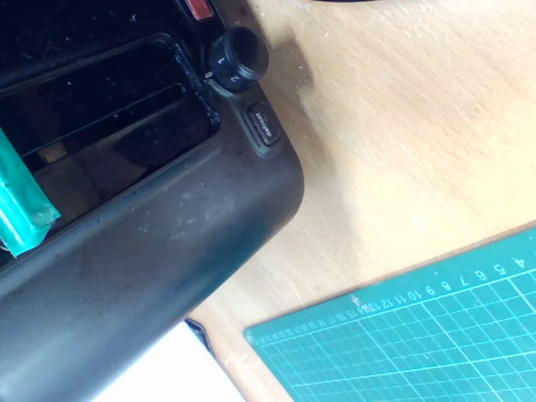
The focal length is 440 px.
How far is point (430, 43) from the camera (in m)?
0.231
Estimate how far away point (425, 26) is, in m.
0.229
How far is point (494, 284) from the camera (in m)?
0.264
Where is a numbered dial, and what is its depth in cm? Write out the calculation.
Pixel: (238, 57)
Edges: (219, 37), (255, 81)
Apparent span = √((255 - 219)² + (81 - 37)²) = 57 px
True span ≈ 3.0 cm
Depth = focal length × true span / apparent span = 440 × 3.0 / 57 = 23.2 cm
